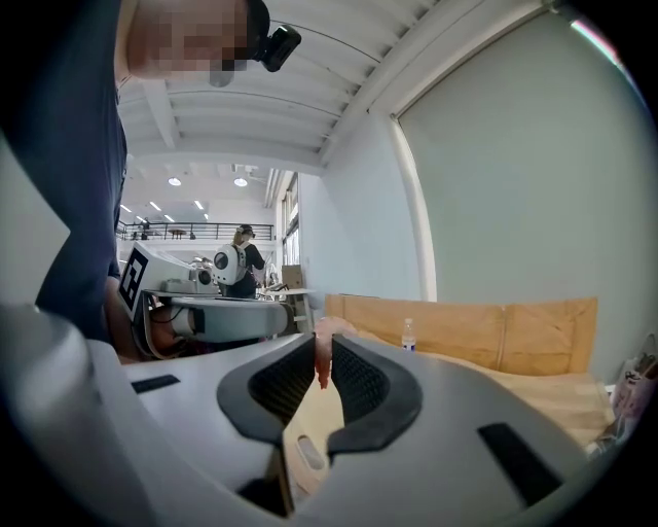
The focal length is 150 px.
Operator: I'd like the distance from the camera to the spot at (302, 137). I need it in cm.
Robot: 170.2 cm
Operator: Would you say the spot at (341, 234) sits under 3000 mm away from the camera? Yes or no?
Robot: Yes
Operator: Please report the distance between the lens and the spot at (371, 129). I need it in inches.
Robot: 45.5 in
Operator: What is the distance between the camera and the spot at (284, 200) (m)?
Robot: 6.066 m
